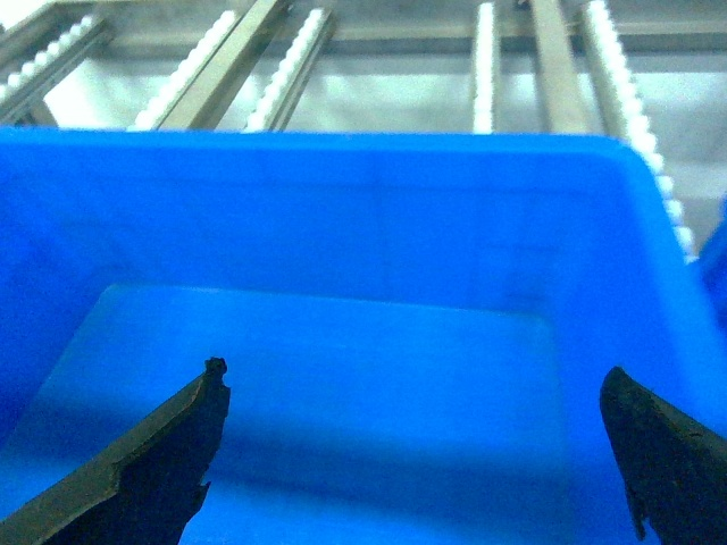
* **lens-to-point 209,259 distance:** 36 centimeters
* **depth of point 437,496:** 29 centimeters
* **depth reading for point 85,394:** 36 centimeters
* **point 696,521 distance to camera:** 7 centimeters
